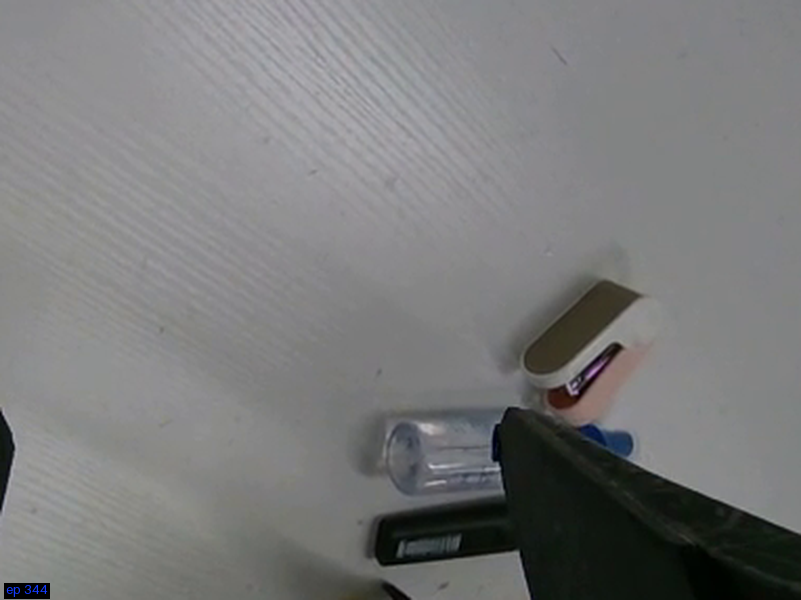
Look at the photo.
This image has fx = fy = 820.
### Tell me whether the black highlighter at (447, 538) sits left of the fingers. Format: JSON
{"result": false}

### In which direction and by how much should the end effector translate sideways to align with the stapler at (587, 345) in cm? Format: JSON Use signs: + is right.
{"right_cm": 13.8}

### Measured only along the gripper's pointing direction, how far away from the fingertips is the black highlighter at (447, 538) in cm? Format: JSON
{"result_cm": 8.5}

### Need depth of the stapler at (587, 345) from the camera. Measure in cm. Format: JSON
{"result_cm": 35.6}

